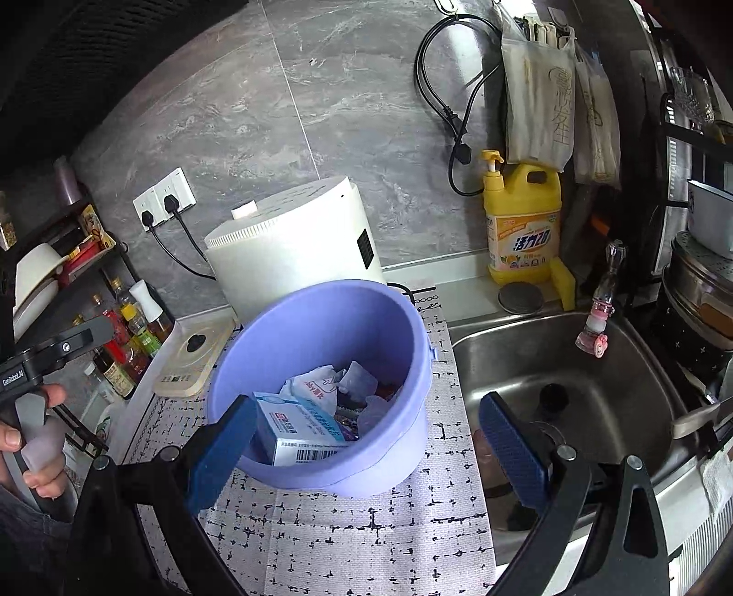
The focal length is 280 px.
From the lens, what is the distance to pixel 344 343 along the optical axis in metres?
0.320

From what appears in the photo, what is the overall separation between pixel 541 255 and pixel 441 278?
0.666 ft

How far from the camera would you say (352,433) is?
0.803 ft

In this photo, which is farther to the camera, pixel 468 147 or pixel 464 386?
pixel 464 386

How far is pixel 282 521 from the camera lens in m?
0.252

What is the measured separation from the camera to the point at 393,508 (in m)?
0.246

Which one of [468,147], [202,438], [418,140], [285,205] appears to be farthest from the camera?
[418,140]

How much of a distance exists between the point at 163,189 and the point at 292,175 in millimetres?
295

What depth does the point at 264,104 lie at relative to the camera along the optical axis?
35.9 cm

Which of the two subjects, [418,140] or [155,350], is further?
[155,350]

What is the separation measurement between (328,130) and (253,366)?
15.09 inches

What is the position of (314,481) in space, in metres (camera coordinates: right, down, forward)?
(-0.031, 0.099, 0.143)

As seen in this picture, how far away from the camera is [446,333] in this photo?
16.98 inches

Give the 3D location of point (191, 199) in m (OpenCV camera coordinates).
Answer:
(-0.352, -0.232, 0.452)

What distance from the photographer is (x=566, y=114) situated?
0.261 m

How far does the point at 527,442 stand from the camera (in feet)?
0.231

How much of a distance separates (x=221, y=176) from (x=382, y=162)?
0.301 m

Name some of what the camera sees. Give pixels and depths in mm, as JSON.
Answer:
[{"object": "blue-and-white box", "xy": [303, 433], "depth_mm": 175}, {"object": "sink", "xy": [591, 394], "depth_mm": 383}, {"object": "bucket", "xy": [348, 472], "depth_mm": 146}, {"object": "yellow soap bottle", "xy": [525, 220], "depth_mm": 387}]
